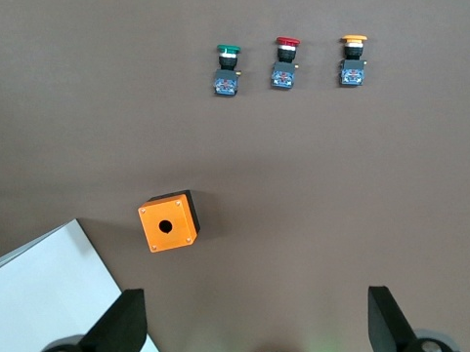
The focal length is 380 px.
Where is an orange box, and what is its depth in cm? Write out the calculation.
Location: (169, 220)
Opposite edges: (163, 195), (176, 246)
Size in pixels = sqrt((176 - 163)^2 + (246 - 195)^2) = 53 px
True size: about 8.6 cm
Distance = focal length * true size / size in pixels = 380 * 8.6 / 53 = 61.7 cm
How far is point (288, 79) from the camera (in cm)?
60.2
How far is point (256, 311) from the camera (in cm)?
70.1
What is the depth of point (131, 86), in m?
0.628
